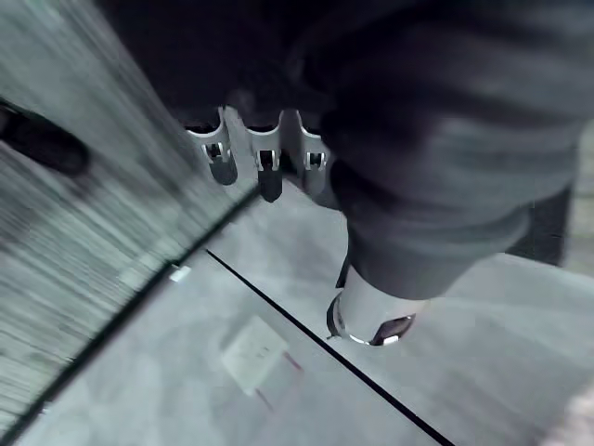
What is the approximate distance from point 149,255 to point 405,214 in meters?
0.669

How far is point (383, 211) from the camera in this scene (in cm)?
6.6

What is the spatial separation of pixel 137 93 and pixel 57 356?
0.546 m

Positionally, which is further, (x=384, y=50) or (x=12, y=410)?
(x=12, y=410)

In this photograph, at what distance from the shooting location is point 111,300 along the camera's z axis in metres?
0.598

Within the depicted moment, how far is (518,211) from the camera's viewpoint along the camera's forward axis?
6.8 cm

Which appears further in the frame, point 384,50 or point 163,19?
point 163,19

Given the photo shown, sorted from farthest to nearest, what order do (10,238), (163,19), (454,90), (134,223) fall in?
(134,223)
(10,238)
(163,19)
(454,90)

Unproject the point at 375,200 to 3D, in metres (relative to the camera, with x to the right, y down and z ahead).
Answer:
(0.017, -0.008, 0.066)

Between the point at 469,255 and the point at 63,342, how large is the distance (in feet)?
2.469

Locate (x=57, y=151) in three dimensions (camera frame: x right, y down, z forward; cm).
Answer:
(-41.7, -13.6, 47.1)

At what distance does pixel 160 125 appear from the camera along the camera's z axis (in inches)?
22.46

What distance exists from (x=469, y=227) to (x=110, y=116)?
2.075 ft

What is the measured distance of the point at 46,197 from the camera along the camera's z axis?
0.487m

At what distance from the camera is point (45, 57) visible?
1.427 feet

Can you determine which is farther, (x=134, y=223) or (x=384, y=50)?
(x=134, y=223)

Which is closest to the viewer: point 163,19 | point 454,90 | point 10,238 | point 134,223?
point 454,90

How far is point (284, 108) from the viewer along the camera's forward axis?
6.6 cm

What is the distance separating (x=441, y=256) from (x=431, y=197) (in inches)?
0.91

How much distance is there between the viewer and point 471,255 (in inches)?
2.93

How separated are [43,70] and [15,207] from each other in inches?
9.00

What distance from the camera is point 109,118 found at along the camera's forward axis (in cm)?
51.3

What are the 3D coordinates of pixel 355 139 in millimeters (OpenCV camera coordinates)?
(11, -19, 58)
